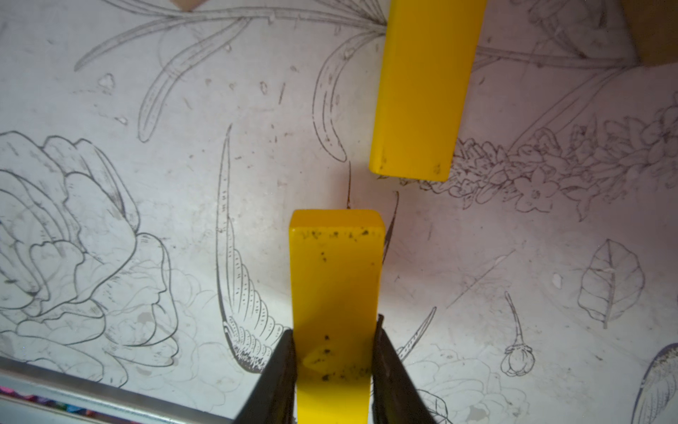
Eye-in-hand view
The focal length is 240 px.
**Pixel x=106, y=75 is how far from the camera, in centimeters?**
Approximately 9.7 centimeters.

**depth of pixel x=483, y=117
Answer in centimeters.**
Maybe 10.2 centimeters.

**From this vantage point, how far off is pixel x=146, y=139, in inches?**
It's 4.1 inches away.

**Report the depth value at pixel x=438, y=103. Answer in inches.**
Roughly 3.4 inches from the viewpoint.

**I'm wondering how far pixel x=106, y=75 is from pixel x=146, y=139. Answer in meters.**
Just about 0.026 meters.

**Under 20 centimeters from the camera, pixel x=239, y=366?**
Yes.

